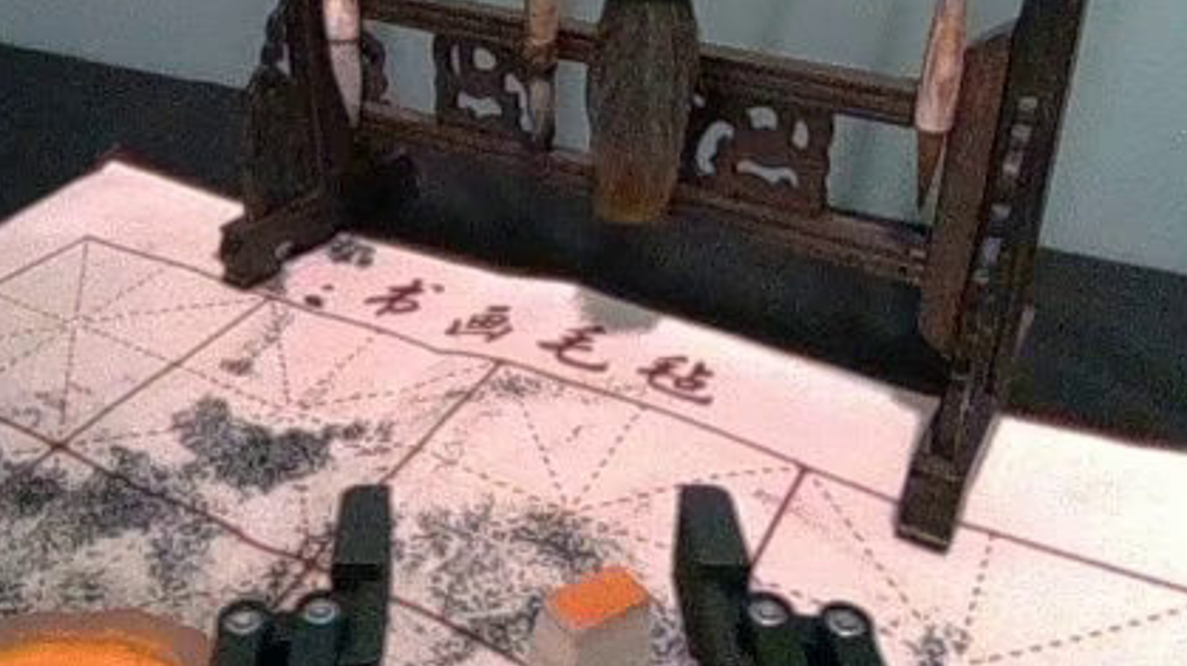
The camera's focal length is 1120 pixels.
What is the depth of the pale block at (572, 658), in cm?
18.8
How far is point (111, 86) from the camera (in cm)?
61.9
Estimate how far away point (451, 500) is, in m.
0.31
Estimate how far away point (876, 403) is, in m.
0.34
